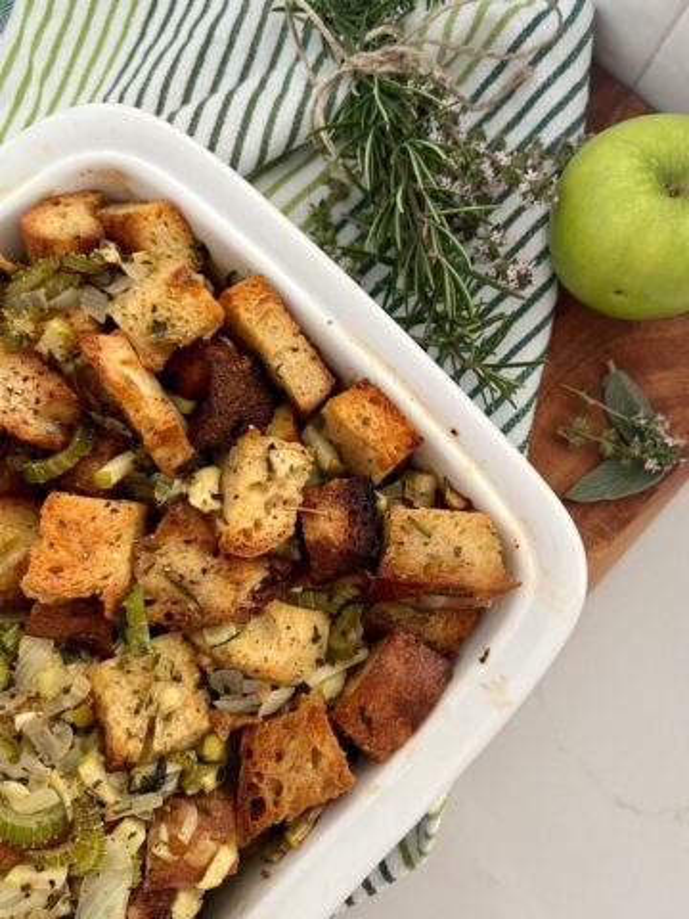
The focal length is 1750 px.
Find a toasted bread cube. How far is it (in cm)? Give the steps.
Location: (288, 768)
Opposite edges: (240, 845), (324, 709)
Span in the image = √((324 − 240)² + (845 − 709)²) = 160 px
Actual span ≈ 4.4 cm
Distance = focal length × actual span ÷ span in the image = 1750 × 4.4 ÷ 160 = 48.1 cm
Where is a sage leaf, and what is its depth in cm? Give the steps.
Location: (613, 483)
Opposite edges: (565, 494), (666, 471)
Span in the image = √((666 − 565)² + (494 − 471)²) = 104 px
Actual span ≈ 3.4 cm
Distance = focal length × actual span ÷ span in the image = 1750 × 3.4 ÷ 104 = 57.2 cm
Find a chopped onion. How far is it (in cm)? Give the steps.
Location: (333, 669)
Opposite edges: (305, 682), (366, 651)
Span in the image = √((366 − 305)² + (682 − 651)²) = 68 px
Actual span ≈ 1.9 cm
Distance = focal length × actual span ÷ span in the image = 1750 × 1.9 ÷ 68 = 48.9 cm
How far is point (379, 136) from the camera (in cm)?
54.2
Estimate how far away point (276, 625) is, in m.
0.48
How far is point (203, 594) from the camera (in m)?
0.48
